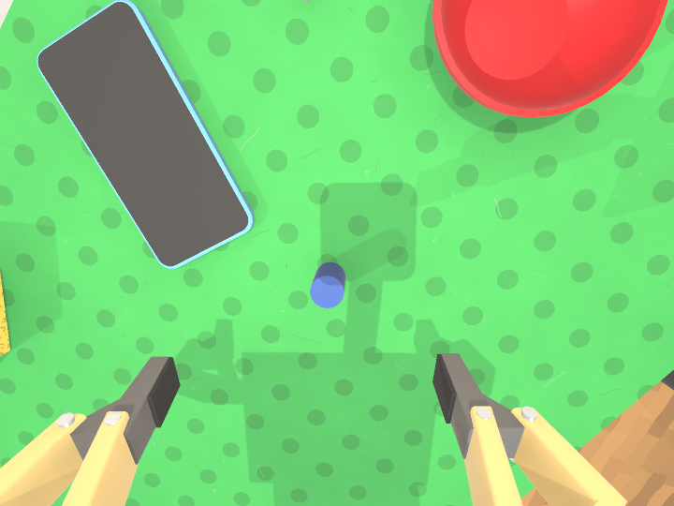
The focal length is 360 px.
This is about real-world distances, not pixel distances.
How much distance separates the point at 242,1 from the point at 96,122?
107 millimetres

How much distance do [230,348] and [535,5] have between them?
0.27 metres

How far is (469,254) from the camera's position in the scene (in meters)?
0.22

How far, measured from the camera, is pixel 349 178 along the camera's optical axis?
21.7 centimetres

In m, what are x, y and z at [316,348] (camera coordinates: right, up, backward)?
(-0.013, -0.064, -0.245)

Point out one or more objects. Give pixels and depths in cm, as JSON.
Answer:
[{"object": "bowl", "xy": [542, 50], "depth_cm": 19.3}, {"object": "phone", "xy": [145, 134], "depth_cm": 20.9}, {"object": "cap", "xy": [328, 285], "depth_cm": 20.3}]

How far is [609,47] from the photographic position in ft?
0.58

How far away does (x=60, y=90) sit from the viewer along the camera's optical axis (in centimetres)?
20.6

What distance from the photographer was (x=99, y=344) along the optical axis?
25.2cm

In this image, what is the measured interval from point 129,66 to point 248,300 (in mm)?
150

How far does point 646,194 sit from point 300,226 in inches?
7.97

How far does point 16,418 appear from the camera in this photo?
0.27 m

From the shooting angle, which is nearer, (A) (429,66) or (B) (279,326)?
(A) (429,66)

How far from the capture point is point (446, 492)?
0.27 metres

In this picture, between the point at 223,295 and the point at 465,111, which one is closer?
the point at 465,111

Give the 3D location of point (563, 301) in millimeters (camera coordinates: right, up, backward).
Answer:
(142, -30, -228)

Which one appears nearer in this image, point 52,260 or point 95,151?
point 95,151

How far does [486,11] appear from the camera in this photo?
19.0cm
